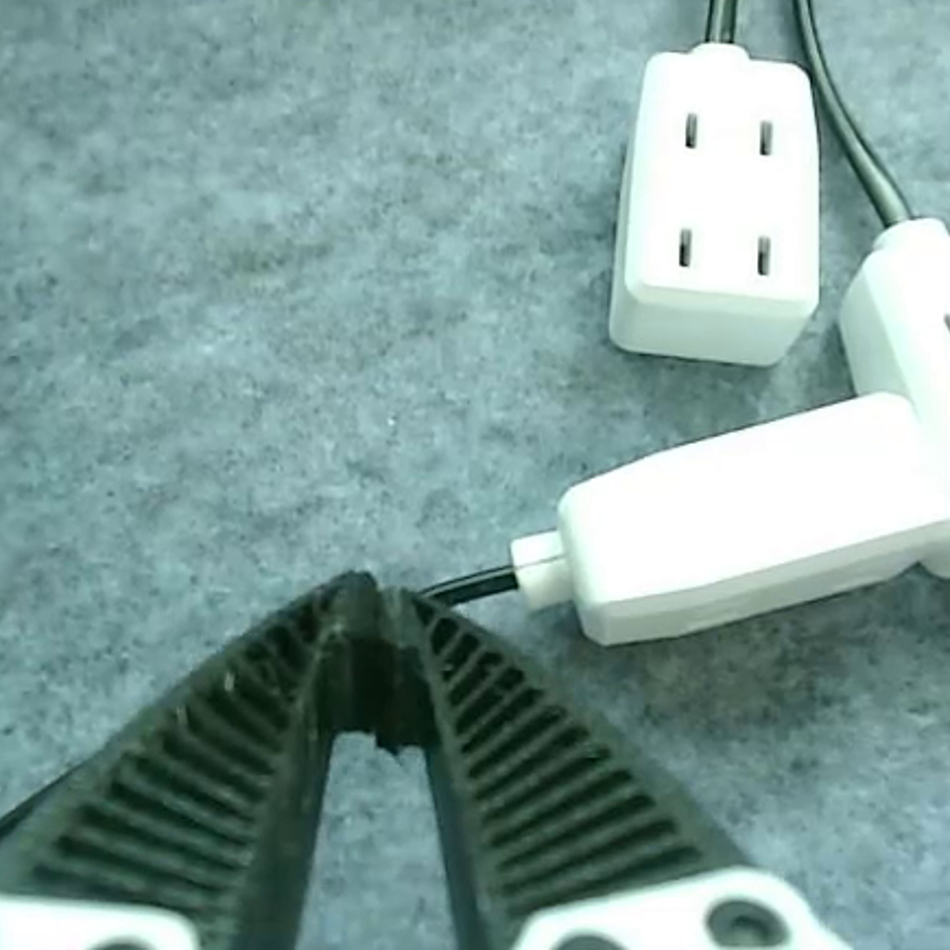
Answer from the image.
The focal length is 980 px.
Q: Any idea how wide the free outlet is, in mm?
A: 30 mm
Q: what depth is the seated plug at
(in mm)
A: 129 mm
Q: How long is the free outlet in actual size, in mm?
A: 54 mm
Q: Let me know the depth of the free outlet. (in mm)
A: 154 mm
